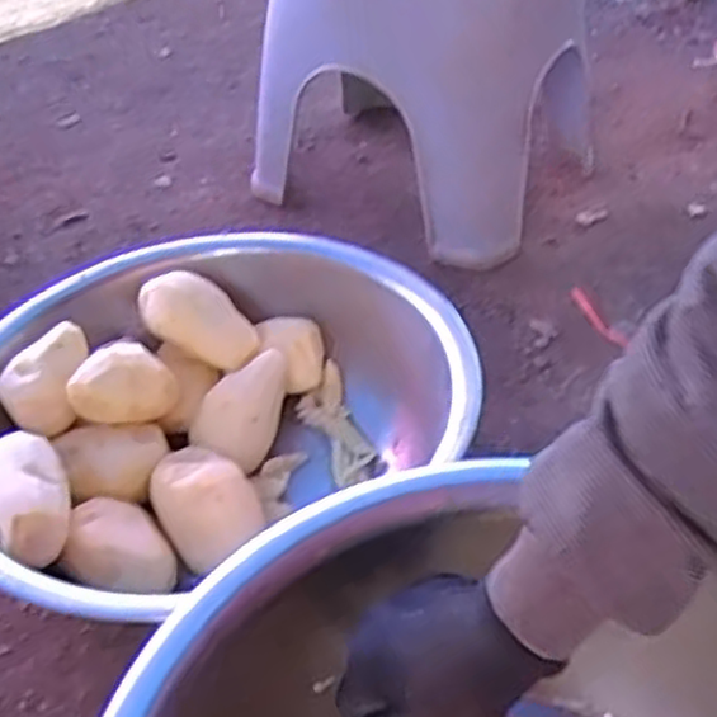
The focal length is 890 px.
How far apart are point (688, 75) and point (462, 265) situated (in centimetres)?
59.3

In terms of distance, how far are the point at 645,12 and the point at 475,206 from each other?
811 millimetres

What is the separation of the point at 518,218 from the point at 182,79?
724 millimetres

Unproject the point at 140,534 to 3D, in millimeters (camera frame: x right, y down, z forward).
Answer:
(-149, 120, 605)

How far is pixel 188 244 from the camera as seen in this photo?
794 mm

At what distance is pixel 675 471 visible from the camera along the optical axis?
0.368 m

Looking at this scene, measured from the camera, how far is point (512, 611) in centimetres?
41.2

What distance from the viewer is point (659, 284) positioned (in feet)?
2.974

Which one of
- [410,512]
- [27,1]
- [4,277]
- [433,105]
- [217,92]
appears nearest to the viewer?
[410,512]

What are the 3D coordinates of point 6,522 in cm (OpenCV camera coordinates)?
(-21.9, 10.2, 54.9)

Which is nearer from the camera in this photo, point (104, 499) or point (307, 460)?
point (104, 499)

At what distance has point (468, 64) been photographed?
0.860m

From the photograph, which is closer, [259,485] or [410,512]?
[410,512]

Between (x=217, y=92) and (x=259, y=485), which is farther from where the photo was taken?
(x=217, y=92)

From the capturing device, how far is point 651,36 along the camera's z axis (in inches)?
56.21

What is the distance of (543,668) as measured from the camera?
1.361ft

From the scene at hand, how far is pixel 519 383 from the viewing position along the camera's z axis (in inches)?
31.75

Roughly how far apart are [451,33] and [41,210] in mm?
560

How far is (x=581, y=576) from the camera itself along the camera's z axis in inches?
15.25

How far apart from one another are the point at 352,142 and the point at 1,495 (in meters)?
0.770

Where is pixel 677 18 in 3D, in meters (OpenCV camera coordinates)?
(0.518, -0.554, 1.464)

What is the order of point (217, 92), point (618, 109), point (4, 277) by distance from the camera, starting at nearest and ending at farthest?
point (4, 277), point (618, 109), point (217, 92)

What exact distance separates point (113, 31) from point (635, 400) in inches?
59.19
